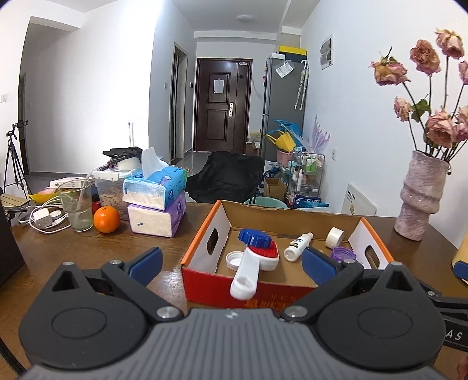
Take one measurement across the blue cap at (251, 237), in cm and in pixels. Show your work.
True span ≈ 5.2 cm
Endpoints: (238, 234), (270, 242)
Span in pixels = √((270 − 238)² + (242 − 234)²) = 33 px
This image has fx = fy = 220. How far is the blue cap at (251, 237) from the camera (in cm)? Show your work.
Distance from the camera = focal length × true span / span in pixels = 220 × 5.2 / 33 = 34.7 cm
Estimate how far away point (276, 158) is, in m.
2.974
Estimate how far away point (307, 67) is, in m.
2.499
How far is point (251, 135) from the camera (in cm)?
451.7
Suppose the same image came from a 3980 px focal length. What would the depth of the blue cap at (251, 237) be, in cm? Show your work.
Distance from the camera = focal length × true span / span in pixels = 3980 × 5.2 / 33 = 627.2 cm
